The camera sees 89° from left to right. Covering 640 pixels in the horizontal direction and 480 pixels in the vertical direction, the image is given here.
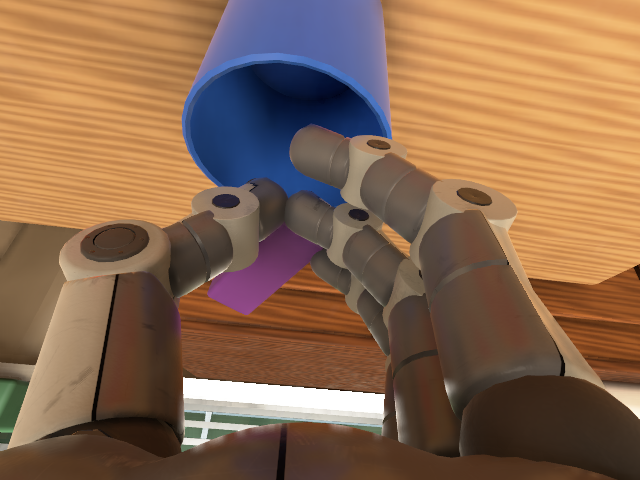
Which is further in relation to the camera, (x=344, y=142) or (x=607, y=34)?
(x=607, y=34)

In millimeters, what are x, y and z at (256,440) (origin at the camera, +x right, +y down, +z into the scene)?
(-7, 22, 36)

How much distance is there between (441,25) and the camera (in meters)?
0.23

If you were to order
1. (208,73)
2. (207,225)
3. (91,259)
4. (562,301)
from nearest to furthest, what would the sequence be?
(91,259) → (207,225) → (208,73) → (562,301)

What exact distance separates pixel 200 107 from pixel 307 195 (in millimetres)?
86

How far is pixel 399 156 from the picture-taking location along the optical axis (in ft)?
0.36

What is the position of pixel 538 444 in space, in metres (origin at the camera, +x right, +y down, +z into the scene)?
(0.027, 0.025, 0.041)

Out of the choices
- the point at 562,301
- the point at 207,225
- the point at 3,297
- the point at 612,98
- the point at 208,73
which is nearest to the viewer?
the point at 207,225

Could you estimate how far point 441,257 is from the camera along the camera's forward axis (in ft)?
0.25

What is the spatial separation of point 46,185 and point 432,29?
0.47 m

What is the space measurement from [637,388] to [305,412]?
1222 mm

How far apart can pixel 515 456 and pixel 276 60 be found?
140 mm

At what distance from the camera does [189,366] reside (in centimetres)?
76.8

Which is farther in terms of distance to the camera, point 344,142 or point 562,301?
point 562,301

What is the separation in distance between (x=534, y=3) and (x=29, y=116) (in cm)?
43.7

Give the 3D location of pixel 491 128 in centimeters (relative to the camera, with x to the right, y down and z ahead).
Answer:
(15.5, -10.1, 29.6)

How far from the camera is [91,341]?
2.76 inches

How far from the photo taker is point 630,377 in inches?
22.10

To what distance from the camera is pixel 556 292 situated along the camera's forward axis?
579 millimetres

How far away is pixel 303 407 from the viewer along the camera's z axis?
4.900 feet

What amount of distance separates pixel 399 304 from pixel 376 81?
10.7cm

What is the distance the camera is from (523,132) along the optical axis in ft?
0.98

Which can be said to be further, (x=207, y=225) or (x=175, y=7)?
(x=175, y=7)
